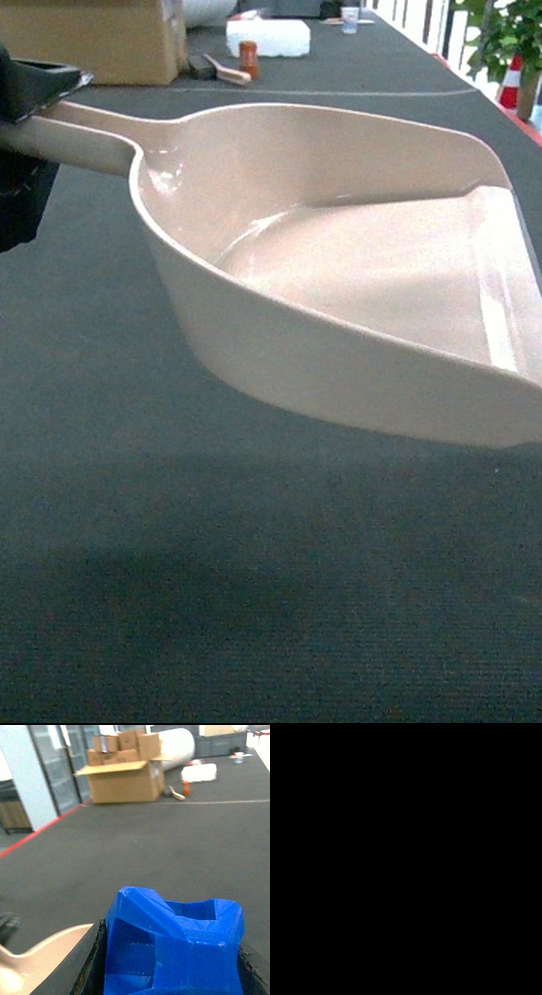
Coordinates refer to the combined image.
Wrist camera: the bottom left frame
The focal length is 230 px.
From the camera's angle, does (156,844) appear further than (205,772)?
No

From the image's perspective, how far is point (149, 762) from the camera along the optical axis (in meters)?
1.35

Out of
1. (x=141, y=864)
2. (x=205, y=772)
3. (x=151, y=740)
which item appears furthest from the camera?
(x=205, y=772)

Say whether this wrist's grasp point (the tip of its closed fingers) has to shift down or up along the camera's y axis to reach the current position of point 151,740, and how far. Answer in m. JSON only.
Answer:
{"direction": "up", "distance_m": 0.727}

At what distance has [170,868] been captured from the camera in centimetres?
74.6

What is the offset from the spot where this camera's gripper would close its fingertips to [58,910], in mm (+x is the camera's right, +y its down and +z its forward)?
(-225, 118, 531)

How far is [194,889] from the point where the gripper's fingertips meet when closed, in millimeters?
561

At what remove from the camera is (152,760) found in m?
1.34

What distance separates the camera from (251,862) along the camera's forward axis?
2.312ft

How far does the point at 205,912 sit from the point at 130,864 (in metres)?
0.73

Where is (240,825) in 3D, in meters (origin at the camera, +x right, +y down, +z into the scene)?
(0.446, -0.146, 0.947)

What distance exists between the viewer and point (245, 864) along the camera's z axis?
703mm

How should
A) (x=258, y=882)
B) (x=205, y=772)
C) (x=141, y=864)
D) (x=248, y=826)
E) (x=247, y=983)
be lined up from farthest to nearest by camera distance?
(x=205, y=772), (x=248, y=826), (x=141, y=864), (x=258, y=882), (x=247, y=983)

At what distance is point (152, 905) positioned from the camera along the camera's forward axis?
7.3 centimetres

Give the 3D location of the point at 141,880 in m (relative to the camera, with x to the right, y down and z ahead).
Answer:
(0.021, 0.065, 0.707)

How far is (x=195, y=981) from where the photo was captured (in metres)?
0.06

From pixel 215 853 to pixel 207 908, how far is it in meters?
0.75

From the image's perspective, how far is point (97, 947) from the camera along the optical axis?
7.3cm

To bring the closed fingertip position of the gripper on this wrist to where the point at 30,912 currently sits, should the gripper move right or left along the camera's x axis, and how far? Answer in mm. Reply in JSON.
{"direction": "left", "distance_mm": 307}

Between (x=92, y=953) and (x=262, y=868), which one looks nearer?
(x=92, y=953)

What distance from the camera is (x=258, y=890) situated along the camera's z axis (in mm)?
591

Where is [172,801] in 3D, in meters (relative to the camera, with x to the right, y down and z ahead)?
(0.228, -0.354, 1.375)

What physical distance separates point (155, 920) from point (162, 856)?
0.76m

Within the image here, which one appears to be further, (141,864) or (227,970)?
(141,864)

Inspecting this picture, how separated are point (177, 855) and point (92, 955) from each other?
0.76 m

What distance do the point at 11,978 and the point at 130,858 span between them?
621 mm
